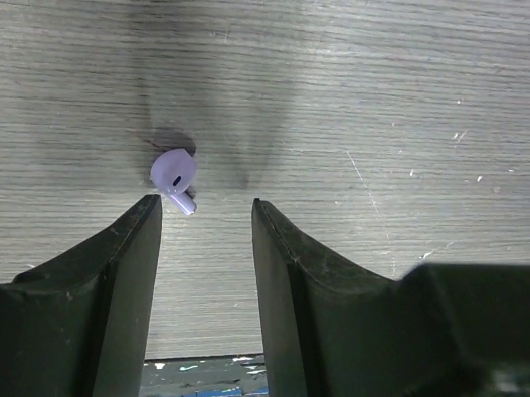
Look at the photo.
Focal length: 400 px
how far to the lilac earbud from the fingertips
[cm] Round it. Digits only.
2
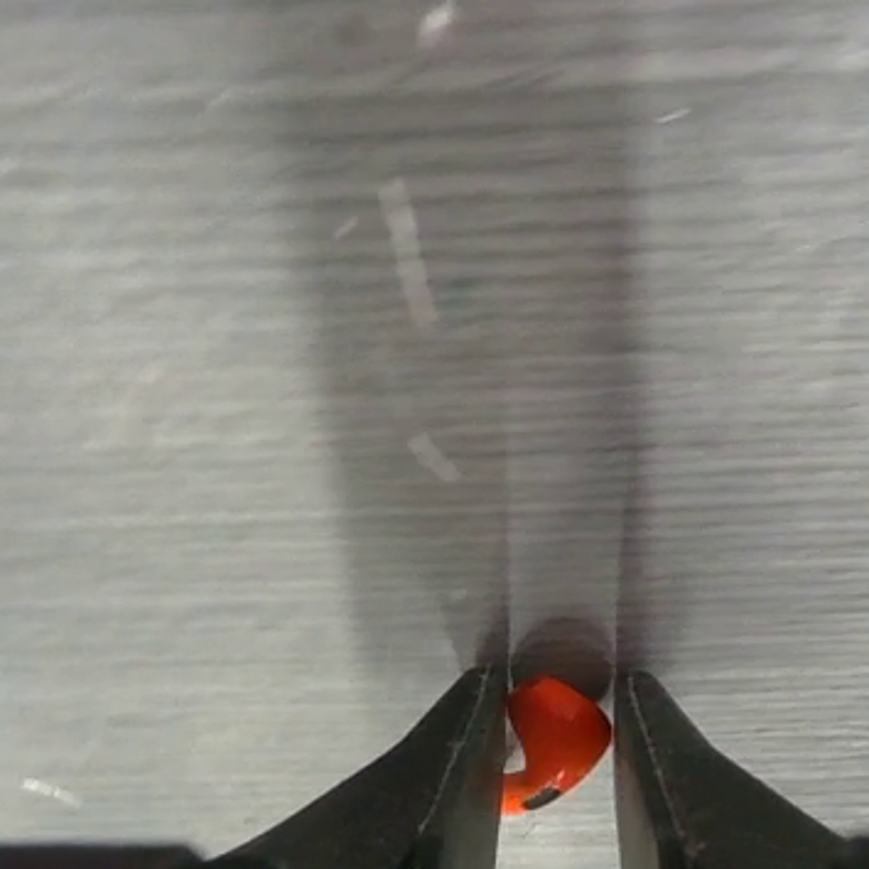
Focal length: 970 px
how far to the tiny white fleck at 433,25 from the fingertips
[cm] Round it. Digits only.
9
